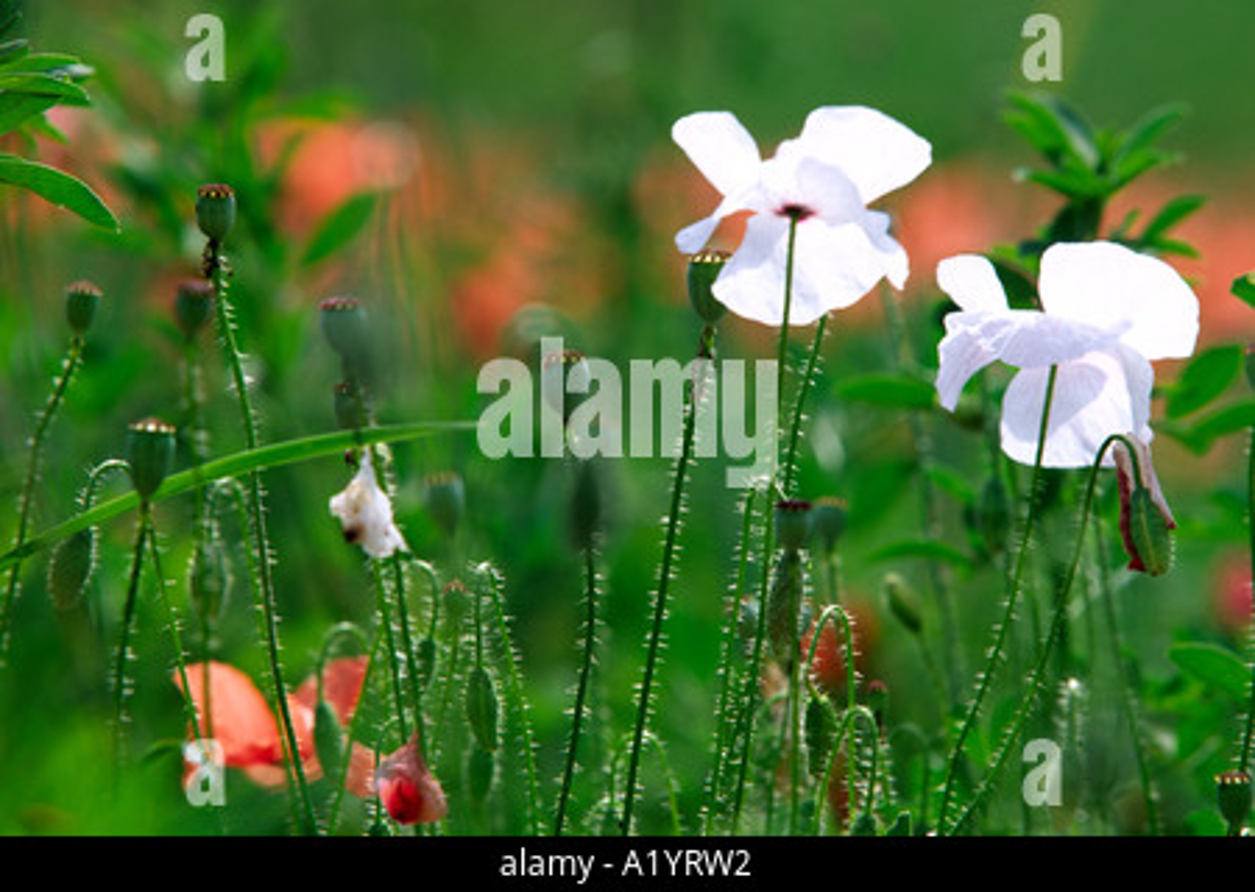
Of the out-of-focus red flower seen at <260, 726> and the white poppy flower seen at <1069, 338>, nearest the camera position is the white poppy flower.
By my estimate, the thin curved stalk seen at <1010, 606> is 71 cm from the camera.
The green stem seen at <260, 544> sits 72 cm from the camera.
Side to side, the width of the white poppy flower seen at <1069, 338> is about 6 cm.
